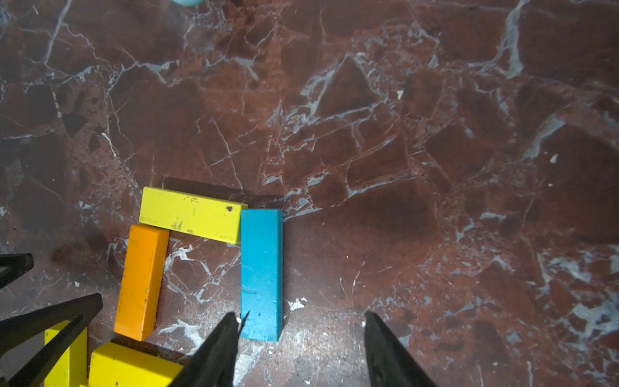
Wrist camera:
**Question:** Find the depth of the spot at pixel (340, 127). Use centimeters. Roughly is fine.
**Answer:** about 17 centimeters

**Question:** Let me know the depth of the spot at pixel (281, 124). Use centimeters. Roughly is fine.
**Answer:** about 18 centimeters

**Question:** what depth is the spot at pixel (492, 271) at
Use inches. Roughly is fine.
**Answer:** about 6 inches

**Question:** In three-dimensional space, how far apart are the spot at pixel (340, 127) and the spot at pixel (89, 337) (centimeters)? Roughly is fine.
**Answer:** about 29 centimeters

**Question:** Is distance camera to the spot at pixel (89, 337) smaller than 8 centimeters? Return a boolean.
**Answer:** false

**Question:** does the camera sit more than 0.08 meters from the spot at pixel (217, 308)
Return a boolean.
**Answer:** true

